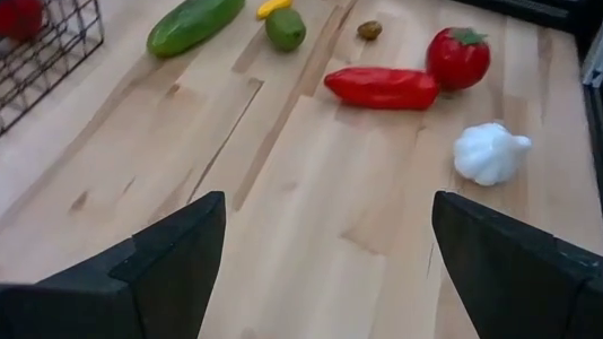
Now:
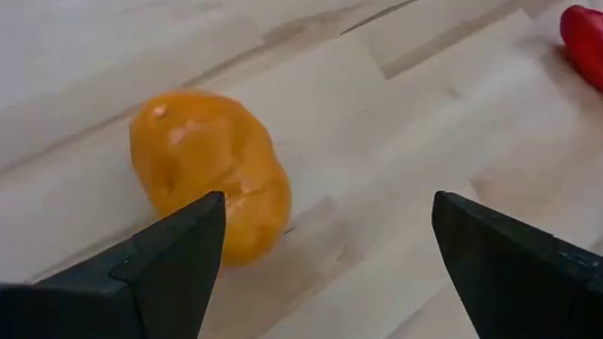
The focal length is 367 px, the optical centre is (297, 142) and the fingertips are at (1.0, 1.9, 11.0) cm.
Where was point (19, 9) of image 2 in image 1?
out of view
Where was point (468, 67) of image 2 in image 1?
[290, 159]
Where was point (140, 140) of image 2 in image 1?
out of view
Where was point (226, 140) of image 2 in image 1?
out of view
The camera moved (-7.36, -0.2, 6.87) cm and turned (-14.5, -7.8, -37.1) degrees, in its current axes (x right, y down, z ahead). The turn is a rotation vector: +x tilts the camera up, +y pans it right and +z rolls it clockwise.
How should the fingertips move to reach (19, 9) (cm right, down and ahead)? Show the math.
Same point in image 1: out of view, so can't triangulate
Depth ≈ 20.5 cm
Right of the camera ≈ -15.8 cm
Down from the camera ≈ -7.5 cm
Offset = (right, down, depth) − fingertips = (-15.8, -7.5, 20.5) − (1.0, 1.9, 11.0) = (-16.8, -9.4, 9.5) cm
Between the fingers? no
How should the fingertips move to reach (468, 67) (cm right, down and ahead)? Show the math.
Same point in image 1: (290, 159)
Lens distortion: small
With the camera's turn undone = (290, 159) rotated by (14.5, 7.8, 37.1) degrees = (358, 79)
Disparity in x = 358 − 468 = -110 px
Pixels from centre = 358 − 297 = 61 px
Depth = (focal length × move right − pixels from centre × move ahead) / disparity = (367 × (-7.36) − 61 × 6.87) / (-110) = (-2701.12 − 419.07) / (-110) = -3120.19 / (-110) = 28.4 cm
Right of the camera = (x − centre x) × depth / focal length = (468 − 297) × 28.4 / 367 = 13.2 cm
Down from the camera = (y − centre y) × depth / focal length = (67 − 142) × 28.4 / 367 = -5.8 cm
Offset = (right, down, depth) − fingertips = (13.2, -5.8, 28.4) − (1.0, 1.9, 11.0) = (12.2, -7.7, 17.4) cm
Between the fingers? no
